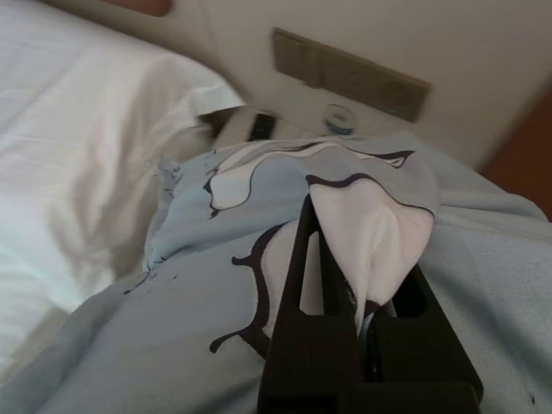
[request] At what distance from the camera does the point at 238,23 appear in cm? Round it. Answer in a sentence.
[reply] The distance between the lens and the point at 238,23 is 68 cm.
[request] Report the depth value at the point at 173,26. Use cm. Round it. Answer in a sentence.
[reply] The point at 173,26 lies at roughly 77 cm from the camera.
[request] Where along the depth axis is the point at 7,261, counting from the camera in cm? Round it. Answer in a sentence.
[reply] The distance from the camera to the point at 7,261 is 69 cm.
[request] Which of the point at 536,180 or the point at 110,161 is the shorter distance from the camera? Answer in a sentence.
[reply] Of the point at 536,180 and the point at 110,161, the one in front from the camera's view is the point at 536,180.
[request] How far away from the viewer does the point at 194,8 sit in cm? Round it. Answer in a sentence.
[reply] Along the camera's viewing axis, the point at 194,8 is 70 cm out.
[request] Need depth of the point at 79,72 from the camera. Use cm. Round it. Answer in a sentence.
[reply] In camera coordinates, the point at 79,72 has a depth of 71 cm.
